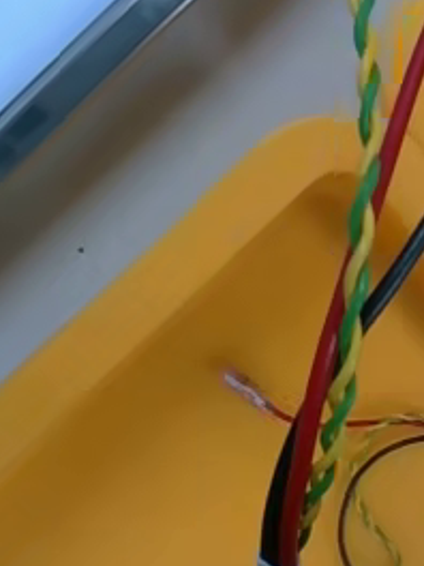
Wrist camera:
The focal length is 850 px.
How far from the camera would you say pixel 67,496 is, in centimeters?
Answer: 28.7 cm.
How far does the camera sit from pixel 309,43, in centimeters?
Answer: 26.7 cm.
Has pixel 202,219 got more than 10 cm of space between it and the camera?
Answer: Yes.
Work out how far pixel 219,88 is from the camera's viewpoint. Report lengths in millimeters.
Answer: 272 mm.
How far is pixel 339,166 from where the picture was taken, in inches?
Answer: 8.0 in.
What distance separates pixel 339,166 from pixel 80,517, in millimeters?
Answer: 154 mm.
